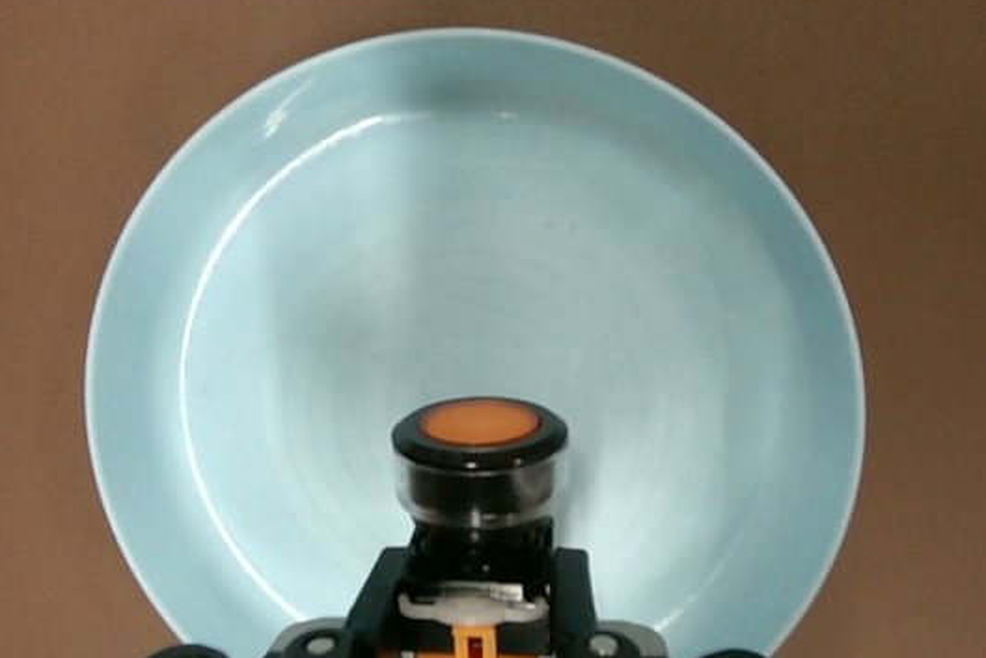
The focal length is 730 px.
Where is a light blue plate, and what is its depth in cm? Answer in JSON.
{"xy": [438, 213], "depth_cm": 17.2}
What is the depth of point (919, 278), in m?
0.177
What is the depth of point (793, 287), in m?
0.166
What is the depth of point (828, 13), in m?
0.167
